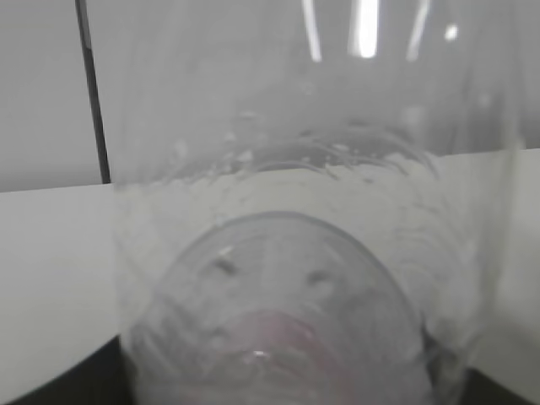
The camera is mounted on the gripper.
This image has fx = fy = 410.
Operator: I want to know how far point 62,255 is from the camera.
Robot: about 10.8 in
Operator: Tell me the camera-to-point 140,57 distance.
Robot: about 12.7 in
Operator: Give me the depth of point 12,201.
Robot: about 12.7 in
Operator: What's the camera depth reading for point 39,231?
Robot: about 11.6 in
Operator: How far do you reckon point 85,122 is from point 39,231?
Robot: about 3.7 in
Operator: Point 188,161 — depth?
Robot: about 13.8 in
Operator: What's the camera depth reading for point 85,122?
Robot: about 13.3 in
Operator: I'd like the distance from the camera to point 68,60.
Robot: about 12.1 in
